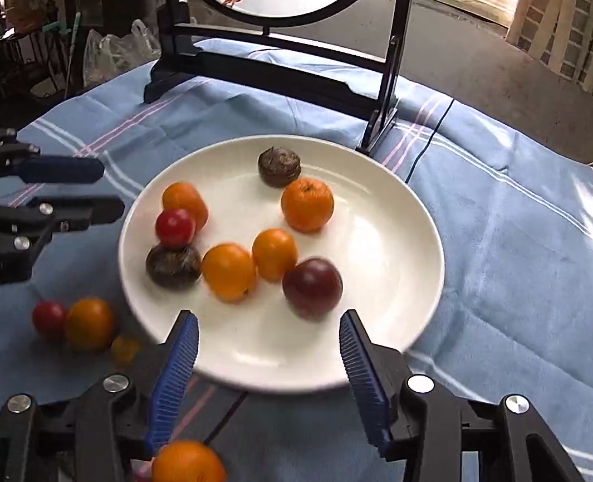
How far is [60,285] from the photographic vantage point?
0.239 m

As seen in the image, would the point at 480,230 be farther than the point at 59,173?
Yes

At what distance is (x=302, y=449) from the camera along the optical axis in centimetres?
18.4

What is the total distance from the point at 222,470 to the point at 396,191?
0.880 feet

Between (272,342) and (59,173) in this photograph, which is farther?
(272,342)

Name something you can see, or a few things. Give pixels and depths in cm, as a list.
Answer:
- table (519, 276): 29.0 cm
- white plate (392, 283): 26.5 cm

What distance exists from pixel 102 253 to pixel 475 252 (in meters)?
0.349

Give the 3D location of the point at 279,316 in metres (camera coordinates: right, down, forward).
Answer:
(-0.012, 0.054, 0.242)

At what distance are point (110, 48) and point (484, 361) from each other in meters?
1.392

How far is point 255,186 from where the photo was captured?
1.089 ft

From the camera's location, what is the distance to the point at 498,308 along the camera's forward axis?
265 mm

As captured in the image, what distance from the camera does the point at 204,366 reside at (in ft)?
0.601

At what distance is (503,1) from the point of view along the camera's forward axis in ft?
2.174

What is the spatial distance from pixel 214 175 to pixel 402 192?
0.181m

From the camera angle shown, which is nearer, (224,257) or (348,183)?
(224,257)

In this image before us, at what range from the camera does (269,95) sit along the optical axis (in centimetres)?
47.6

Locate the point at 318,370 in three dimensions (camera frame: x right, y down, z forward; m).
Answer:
(0.014, 0.080, 0.202)

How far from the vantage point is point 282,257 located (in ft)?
0.803
